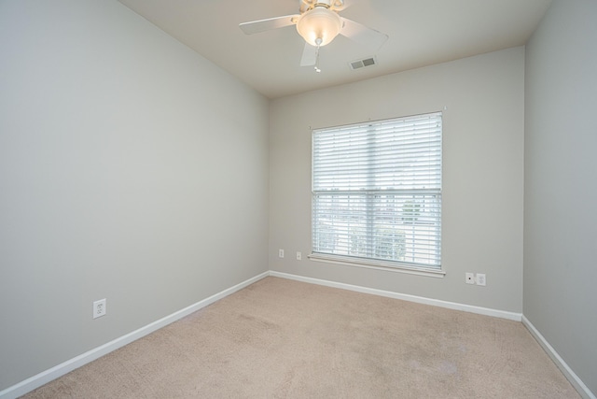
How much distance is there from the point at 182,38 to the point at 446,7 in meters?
2.19

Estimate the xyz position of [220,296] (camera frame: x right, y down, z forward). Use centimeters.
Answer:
(-87, 108, 279)

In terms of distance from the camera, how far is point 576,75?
154 centimetres

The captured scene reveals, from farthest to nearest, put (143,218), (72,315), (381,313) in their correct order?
1. (381,313)
2. (143,218)
3. (72,315)

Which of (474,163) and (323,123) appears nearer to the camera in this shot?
(474,163)

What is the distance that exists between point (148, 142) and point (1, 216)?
3.26 feet

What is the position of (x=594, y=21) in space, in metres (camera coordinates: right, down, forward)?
(1.63, -0.98, 1.38)

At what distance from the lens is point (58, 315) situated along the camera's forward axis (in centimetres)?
157

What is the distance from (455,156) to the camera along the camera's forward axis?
2.56m

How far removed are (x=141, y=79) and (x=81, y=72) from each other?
417mm

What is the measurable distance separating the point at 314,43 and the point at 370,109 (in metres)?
1.57

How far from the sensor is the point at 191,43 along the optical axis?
2354mm

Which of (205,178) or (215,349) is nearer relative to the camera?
(215,349)

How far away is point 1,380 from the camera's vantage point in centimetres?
135

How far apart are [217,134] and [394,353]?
8.56 feet

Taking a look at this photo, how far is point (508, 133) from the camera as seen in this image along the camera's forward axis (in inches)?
92.6

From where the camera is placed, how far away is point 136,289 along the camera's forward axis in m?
2.01

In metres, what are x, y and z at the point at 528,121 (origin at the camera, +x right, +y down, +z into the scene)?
(2.03, -0.69, 2.21)

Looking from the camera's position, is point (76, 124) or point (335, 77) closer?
point (76, 124)

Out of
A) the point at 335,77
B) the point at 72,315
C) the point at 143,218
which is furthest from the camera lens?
the point at 335,77

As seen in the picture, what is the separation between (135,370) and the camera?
163 centimetres

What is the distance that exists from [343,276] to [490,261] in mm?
1511

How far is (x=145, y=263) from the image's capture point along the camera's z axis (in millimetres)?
2066
